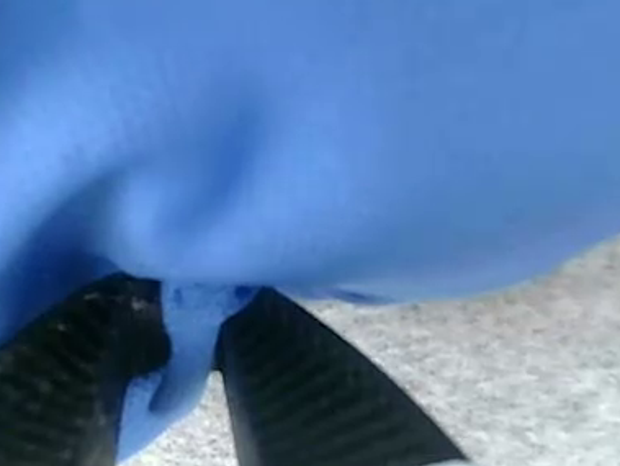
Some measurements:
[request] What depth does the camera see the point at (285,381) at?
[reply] 10.1 cm.
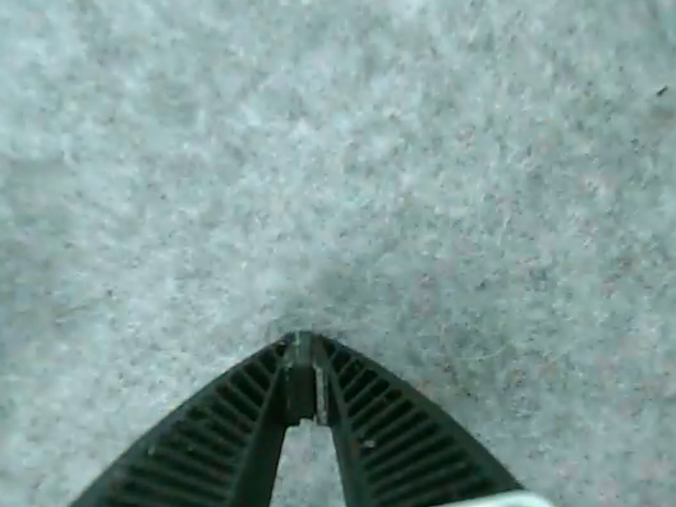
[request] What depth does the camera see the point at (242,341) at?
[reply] 11.8 cm.
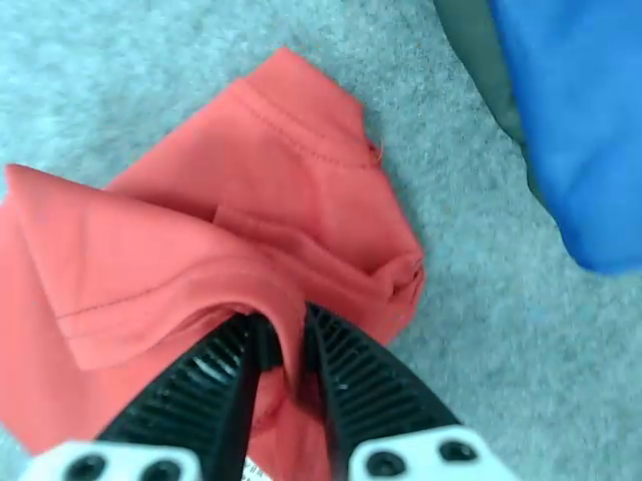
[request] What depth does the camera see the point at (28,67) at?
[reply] 18.6 cm.
